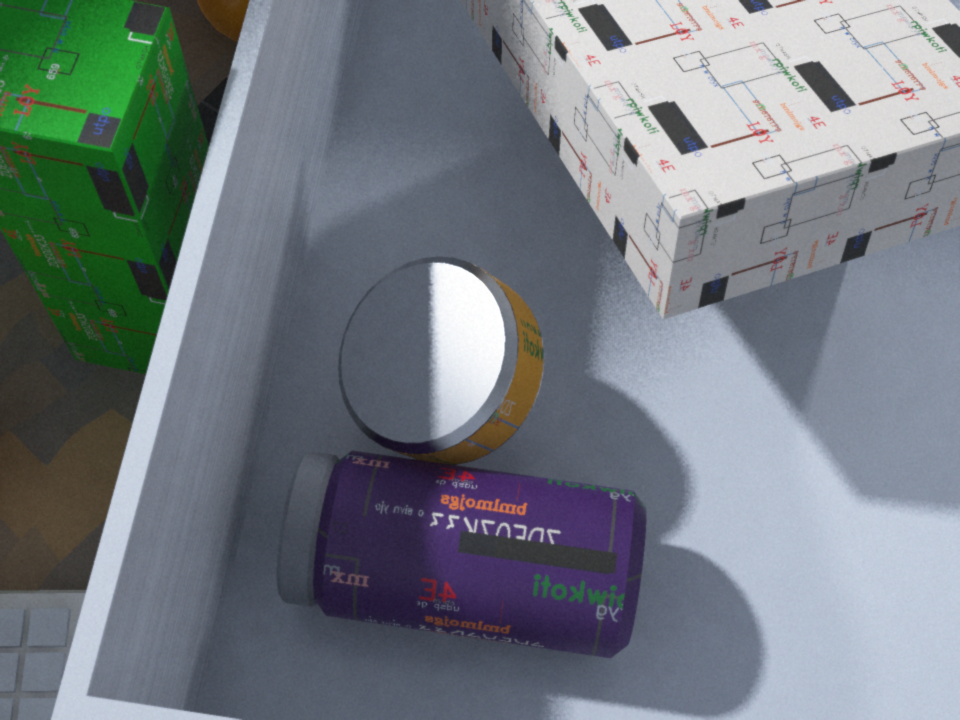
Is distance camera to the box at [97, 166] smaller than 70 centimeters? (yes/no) Yes.
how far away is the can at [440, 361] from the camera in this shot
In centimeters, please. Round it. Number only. 58
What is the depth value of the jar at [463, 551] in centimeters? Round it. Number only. 56
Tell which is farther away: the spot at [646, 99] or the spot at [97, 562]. spot at [646, 99]
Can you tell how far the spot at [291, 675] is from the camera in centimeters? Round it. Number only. 61
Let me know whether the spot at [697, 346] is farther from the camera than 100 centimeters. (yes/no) No.
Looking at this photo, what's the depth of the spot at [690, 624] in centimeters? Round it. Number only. 62
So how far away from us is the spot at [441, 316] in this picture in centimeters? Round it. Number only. 59
